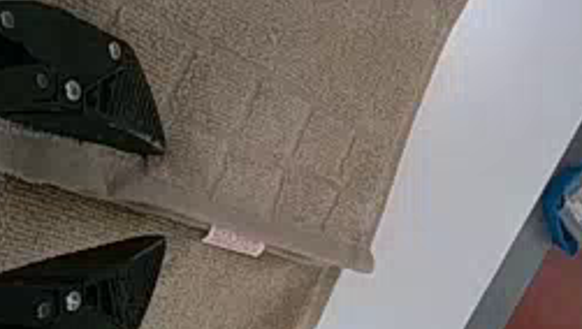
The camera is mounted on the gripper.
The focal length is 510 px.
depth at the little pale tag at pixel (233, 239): 22.5 centimeters
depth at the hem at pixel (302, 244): 24.3 centimeters
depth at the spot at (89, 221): 20.9 centimeters
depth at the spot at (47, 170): 18.7 centimeters
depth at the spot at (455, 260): 32.6 centimeters
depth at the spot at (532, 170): 34.5 centimeters
